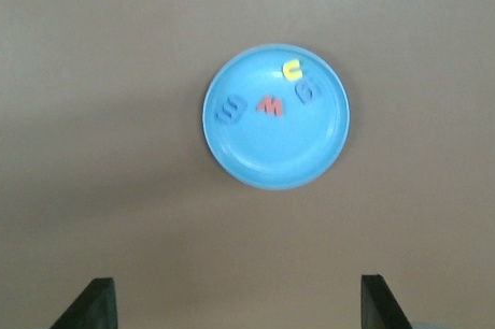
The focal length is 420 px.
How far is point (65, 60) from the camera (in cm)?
56.3
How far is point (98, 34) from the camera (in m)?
0.56
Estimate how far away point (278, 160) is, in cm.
59.5
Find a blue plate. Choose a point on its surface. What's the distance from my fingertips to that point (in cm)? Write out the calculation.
Where the fingertips would meet: pixel (239, 282), depth ≈ 16.4 cm
Blue plate: pixel (276, 110), depth ≈ 58.0 cm
Forward = object depth - fingertip depth = 58.0 - 16.4 = 41.6 cm
Right of the fingertips ≈ 2.3 cm
Down from the fingertips ≈ -8.8 cm
Total distance = sqrt(forward^2 + right^2 + down^2) = sqrt(41.6^2 + 2.3^2 + (-8.8)^2) = 42.6 cm
